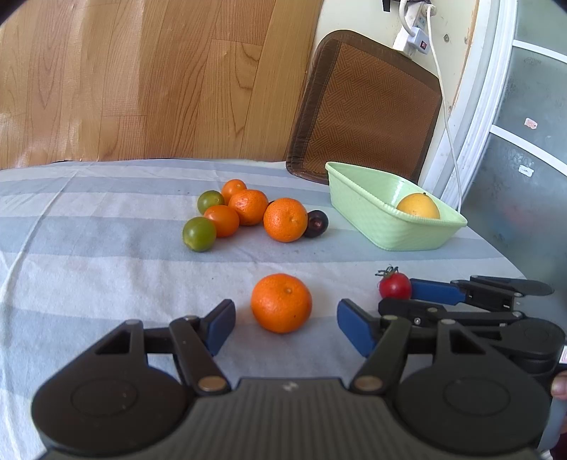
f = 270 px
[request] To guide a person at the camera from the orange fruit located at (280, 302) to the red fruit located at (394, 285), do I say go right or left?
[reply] Right.
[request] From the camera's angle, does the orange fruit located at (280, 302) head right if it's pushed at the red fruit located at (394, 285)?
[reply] Yes.
